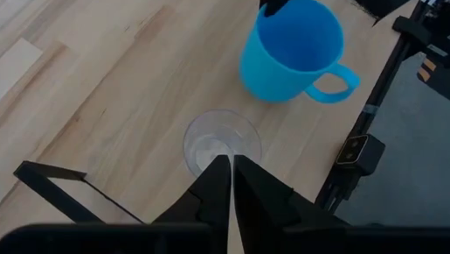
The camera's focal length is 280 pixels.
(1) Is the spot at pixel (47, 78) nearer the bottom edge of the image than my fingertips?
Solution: no
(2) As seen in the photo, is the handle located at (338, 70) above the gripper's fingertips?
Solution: yes
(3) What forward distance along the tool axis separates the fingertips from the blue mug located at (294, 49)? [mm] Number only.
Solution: 229
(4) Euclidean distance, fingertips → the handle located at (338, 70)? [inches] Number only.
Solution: 8.2
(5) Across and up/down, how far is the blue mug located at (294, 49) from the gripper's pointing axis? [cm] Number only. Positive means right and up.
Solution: 8.8, 2.2
